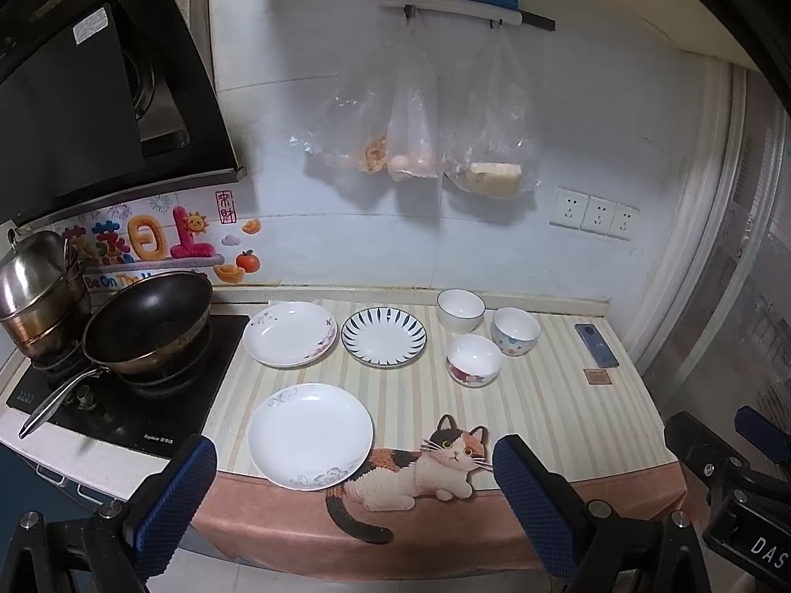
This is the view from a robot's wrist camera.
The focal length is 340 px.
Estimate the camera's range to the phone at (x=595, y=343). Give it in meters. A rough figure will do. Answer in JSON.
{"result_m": 0.71}
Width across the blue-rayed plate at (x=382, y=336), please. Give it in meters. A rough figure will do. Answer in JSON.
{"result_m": 0.19}
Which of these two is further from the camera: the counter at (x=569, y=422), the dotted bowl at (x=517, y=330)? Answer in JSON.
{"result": "dotted bowl"}
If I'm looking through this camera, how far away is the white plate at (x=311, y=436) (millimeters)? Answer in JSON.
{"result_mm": 561}
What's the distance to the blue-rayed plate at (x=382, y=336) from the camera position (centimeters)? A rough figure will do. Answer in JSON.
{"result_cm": 74}
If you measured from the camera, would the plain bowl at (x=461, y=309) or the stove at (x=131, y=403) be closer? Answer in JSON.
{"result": "stove"}
